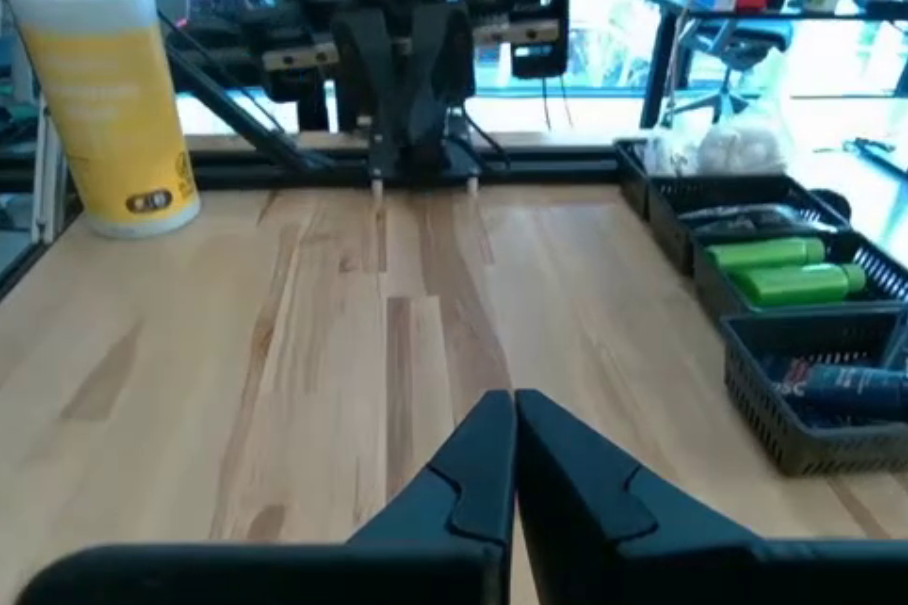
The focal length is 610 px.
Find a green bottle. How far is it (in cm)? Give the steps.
Position in the image: (803, 285)
Edge pixels: (741, 289), (865, 281)
Span in the image = √((865 - 741)² + (289 - 281)²) = 124 px
Actual span ≈ 10.1 cm
Distance = focal length × actual span / span in the image = 610 × 10.1 / 124 = 49.7 cm
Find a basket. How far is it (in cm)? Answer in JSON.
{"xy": [837, 336], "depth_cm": 43.1}
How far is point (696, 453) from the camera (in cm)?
38.7
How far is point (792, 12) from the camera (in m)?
2.103
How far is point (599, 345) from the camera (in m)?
0.475
